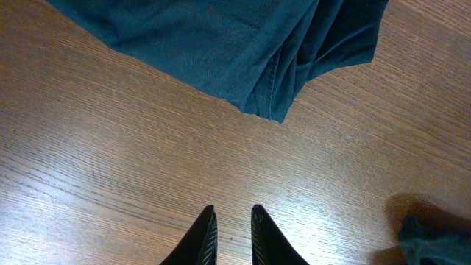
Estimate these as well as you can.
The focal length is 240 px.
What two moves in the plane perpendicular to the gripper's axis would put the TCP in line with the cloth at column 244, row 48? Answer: Right: 0.6 centimeters, then up: 5.4 centimeters
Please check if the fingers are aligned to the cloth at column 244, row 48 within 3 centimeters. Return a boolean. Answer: False
